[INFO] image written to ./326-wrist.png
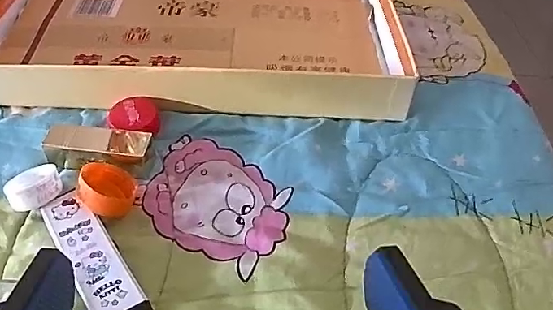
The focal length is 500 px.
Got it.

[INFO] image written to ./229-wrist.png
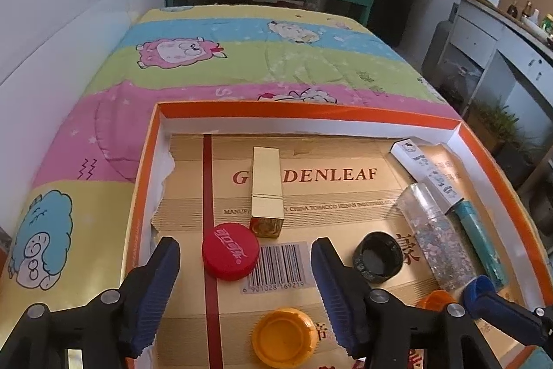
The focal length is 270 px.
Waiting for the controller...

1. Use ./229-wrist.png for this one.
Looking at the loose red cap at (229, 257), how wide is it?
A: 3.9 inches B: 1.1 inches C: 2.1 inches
B
